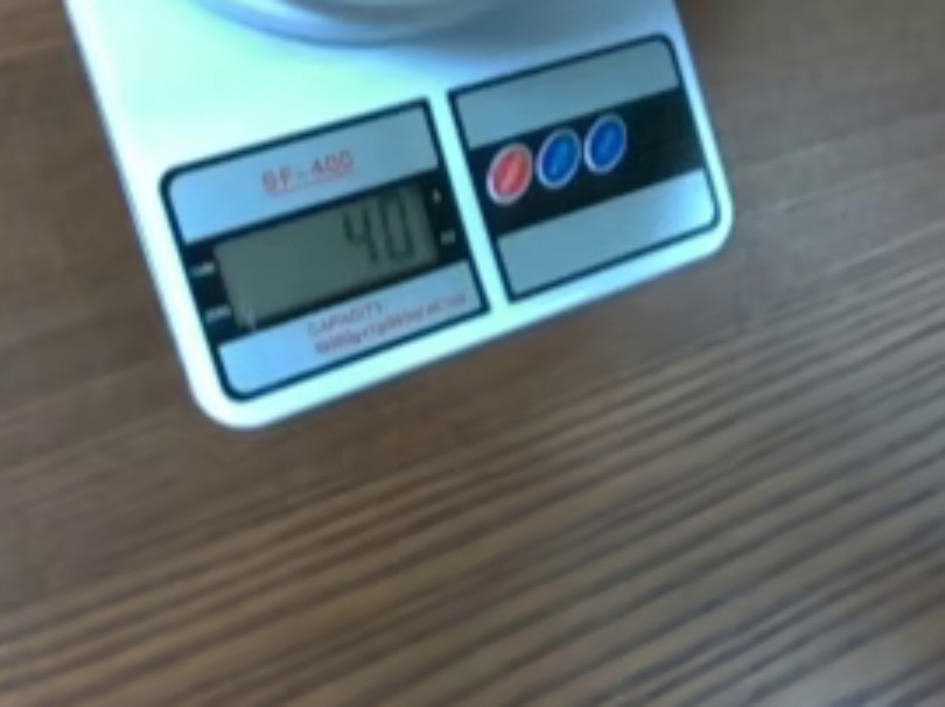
Width-wise, the display seen at <337, 253> comes in at 0.8 inches.
The physical length of the display seen at <337, 253> comes to roughly 2.0 inches.
